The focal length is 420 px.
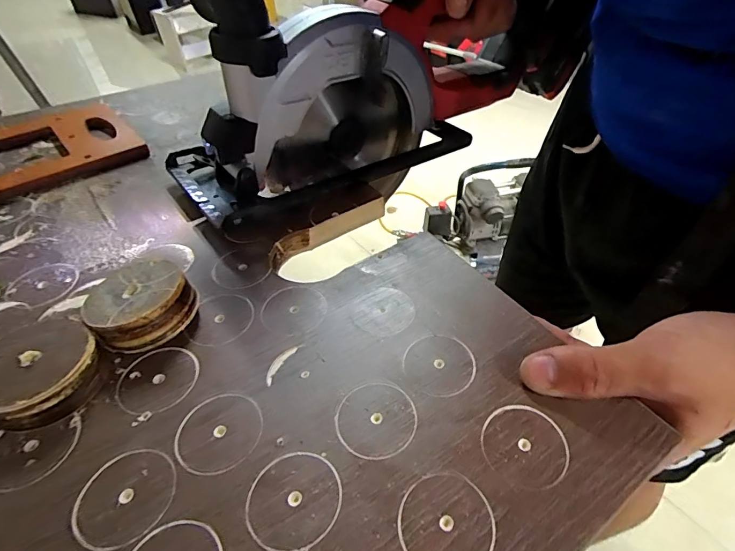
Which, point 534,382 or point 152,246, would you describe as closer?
point 534,382

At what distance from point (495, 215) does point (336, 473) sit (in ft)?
3.568

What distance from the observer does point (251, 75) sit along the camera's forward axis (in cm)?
24.8

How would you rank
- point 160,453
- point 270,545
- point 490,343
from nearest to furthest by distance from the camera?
point 270,545, point 160,453, point 490,343

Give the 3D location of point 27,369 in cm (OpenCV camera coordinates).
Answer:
(-14.1, 3.9, 18.5)

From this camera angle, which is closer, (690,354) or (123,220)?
(690,354)

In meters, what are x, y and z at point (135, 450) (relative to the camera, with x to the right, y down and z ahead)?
(-0.094, 0.071, 0.178)

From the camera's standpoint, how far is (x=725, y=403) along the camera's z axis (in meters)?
0.167

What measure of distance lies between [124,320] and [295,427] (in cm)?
9.3

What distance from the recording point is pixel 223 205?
284 mm

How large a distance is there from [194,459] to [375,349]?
89 millimetres

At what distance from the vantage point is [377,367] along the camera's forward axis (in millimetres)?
199

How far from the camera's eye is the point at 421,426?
6.97 inches

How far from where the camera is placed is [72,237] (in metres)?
0.281

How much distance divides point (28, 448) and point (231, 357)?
0.273 ft

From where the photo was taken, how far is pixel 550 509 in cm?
15.1

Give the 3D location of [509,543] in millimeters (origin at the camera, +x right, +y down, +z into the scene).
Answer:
(51, 95, 144)

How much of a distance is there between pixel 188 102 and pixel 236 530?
423 mm

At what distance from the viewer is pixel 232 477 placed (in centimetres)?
16.7

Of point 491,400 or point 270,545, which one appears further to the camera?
point 491,400

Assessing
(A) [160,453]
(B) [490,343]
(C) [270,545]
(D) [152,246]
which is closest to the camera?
(C) [270,545]

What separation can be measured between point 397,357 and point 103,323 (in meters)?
0.135

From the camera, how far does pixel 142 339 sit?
0.203m
